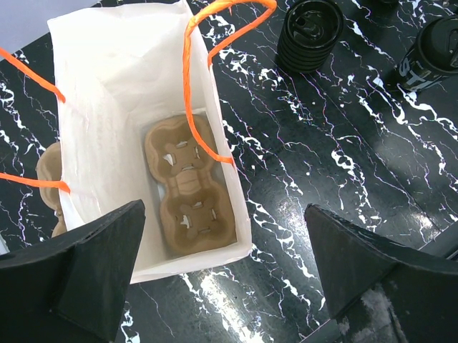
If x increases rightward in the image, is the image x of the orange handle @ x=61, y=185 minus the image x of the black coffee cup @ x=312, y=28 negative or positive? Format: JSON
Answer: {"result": "negative"}
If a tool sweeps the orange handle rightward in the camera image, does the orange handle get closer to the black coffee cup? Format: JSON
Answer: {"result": "yes"}
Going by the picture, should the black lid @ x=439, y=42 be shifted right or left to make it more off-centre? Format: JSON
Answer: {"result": "right"}
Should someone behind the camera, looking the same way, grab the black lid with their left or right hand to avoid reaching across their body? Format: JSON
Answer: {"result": "right"}
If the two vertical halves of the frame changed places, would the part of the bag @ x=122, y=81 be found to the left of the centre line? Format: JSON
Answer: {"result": "no"}
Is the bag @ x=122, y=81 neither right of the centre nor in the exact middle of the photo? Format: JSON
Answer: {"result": "yes"}
